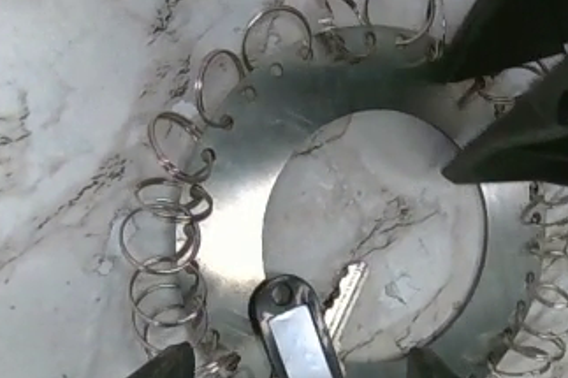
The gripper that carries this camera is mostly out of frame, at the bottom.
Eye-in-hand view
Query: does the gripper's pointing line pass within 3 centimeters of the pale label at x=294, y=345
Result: no
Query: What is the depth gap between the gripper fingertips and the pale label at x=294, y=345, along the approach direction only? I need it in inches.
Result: 1.8 inches along the approach axis.
